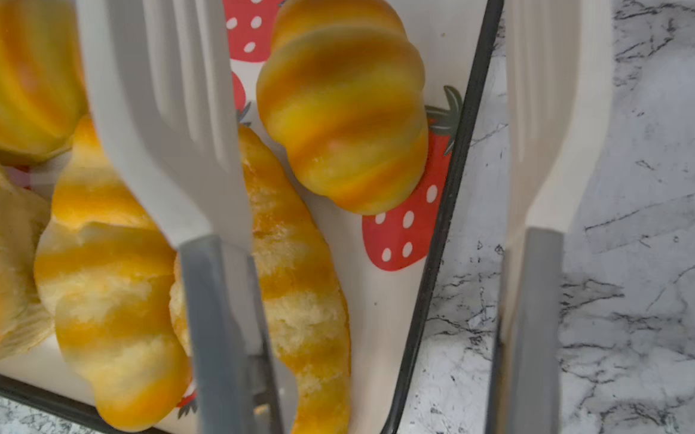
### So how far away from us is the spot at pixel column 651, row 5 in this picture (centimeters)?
17.3 centimeters.

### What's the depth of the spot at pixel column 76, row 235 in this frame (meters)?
0.174 meters.

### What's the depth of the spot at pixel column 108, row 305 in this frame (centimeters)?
16.9 centimeters.

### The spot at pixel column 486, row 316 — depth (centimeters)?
17.3 centimeters.

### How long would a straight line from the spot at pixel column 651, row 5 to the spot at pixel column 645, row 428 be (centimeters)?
17.5 centimeters.

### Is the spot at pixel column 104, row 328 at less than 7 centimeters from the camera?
No.

